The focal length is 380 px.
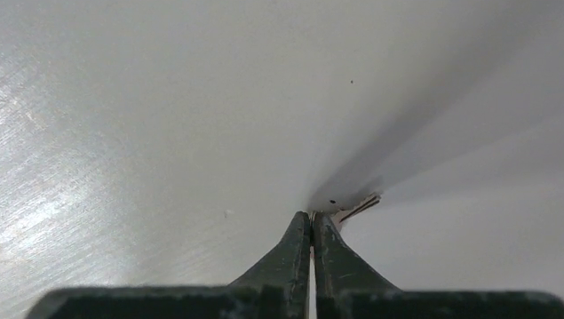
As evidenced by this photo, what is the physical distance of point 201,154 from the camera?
137mm

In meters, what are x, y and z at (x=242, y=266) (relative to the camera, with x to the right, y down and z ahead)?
(-0.017, 0.047, 0.168)

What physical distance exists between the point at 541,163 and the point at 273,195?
104 mm

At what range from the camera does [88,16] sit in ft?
0.37

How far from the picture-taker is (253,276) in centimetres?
8.5

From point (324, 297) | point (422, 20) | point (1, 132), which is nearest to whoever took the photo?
point (324, 297)

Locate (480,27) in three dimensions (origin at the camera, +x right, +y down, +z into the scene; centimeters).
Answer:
(6.0, -4.0, 11.2)

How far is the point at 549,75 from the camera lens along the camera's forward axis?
12.0cm

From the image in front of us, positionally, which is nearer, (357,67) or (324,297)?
(324,297)

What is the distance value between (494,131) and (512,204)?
0.04m

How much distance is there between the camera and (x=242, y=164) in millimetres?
139

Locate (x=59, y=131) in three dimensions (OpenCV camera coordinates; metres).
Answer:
(-0.073, -0.009, 0.132)

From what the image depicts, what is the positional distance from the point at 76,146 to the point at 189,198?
0.04m

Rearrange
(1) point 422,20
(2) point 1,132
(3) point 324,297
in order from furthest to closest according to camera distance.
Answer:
1. (2) point 1,132
2. (1) point 422,20
3. (3) point 324,297

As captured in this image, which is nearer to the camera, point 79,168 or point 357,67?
point 357,67

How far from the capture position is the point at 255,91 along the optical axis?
0.12 metres

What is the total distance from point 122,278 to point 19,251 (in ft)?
0.13

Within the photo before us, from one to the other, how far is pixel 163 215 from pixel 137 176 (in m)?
0.02

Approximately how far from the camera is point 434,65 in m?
0.12

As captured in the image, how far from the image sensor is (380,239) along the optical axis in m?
0.16

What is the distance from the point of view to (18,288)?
17.4 cm

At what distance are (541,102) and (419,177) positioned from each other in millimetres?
49

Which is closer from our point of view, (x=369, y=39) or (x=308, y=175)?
(x=369, y=39)
